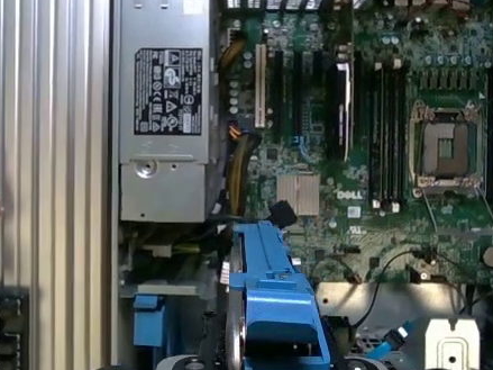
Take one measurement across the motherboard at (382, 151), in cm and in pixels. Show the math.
True size ≈ 29.7 cm
Edge pixels: (377, 2), (388, 279)
Apparent size = sqrt((388 - 377)^2 + (279 - 2)^2) = 277 px
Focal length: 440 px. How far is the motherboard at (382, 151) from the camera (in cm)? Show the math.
Distance from the camera = focal length * true size / apparent size = 440 * 29.7 / 277 = 47.2 cm
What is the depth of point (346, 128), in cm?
40.1
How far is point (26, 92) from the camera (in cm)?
50.6
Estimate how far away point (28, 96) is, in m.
0.506
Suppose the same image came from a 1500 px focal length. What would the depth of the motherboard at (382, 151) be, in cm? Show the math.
Distance from the camera = focal length * true size / apparent size = 1500 * 29.7 / 277 = 160.8 cm
